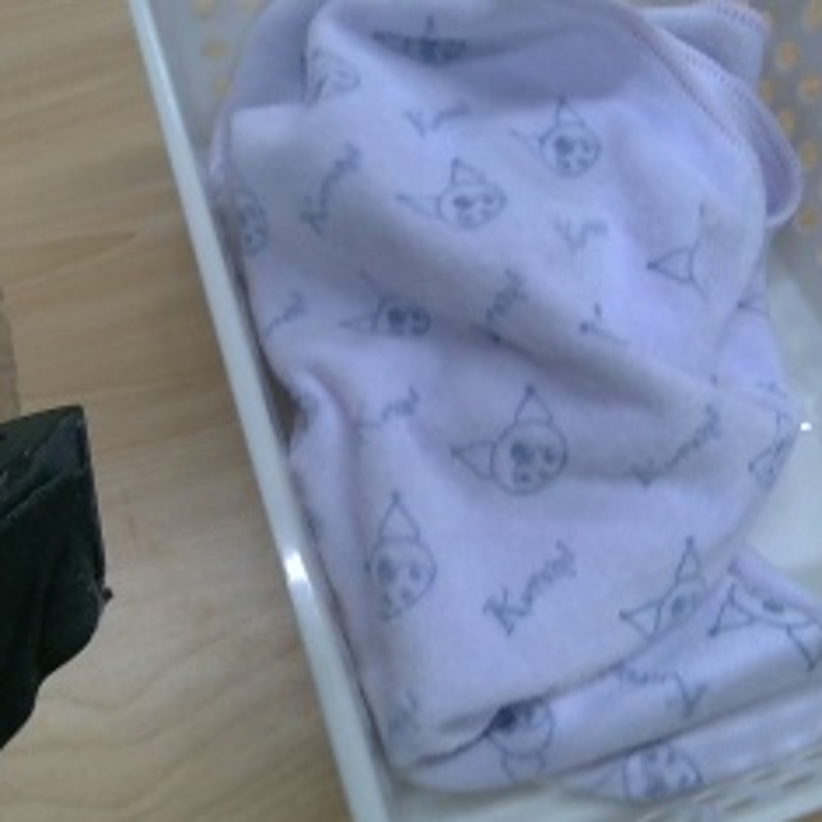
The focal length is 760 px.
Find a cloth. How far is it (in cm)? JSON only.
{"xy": [505, 180], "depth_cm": 21.1}
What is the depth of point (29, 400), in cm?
24.6
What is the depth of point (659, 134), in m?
0.230
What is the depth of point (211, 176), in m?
0.239
